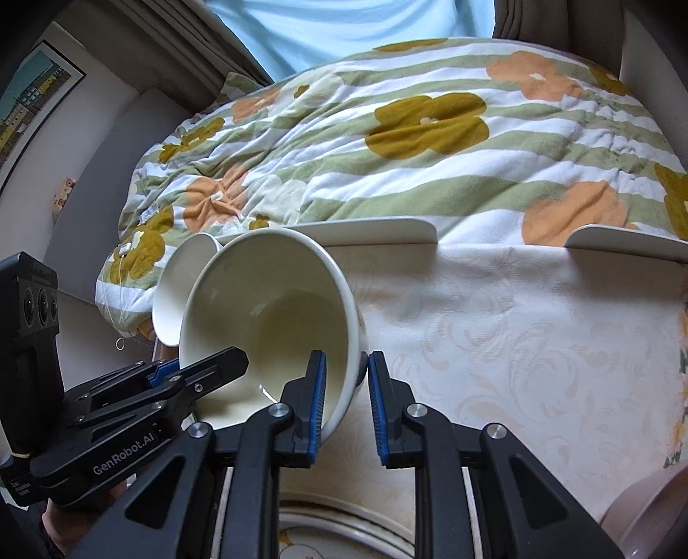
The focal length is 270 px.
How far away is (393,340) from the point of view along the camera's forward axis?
0.620 feet

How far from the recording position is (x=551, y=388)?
132mm

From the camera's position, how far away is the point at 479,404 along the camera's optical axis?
5.97 inches

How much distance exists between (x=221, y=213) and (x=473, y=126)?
67.3cm

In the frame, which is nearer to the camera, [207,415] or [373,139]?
[207,415]

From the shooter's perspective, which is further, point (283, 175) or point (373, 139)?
point (283, 175)

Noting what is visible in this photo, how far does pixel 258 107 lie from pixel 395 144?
640 mm

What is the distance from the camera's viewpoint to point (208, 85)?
0.94 m

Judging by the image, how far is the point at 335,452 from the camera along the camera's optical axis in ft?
0.58

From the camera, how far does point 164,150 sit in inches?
29.81

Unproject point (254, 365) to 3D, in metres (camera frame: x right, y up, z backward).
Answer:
(-0.058, -0.047, -0.162)

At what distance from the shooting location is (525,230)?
34.1 cm

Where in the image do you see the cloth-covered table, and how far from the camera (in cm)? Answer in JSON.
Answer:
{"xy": [516, 344], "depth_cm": 15.3}

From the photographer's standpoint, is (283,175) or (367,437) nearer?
(367,437)

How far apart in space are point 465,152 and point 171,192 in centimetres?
84.6

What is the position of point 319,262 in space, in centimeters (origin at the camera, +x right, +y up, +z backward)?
(-1.1, 1.4, -12.0)

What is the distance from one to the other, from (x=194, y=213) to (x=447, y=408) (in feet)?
2.58

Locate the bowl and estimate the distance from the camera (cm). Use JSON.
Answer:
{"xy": [267, 318], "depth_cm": 16.4}

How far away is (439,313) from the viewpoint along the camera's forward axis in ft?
0.59
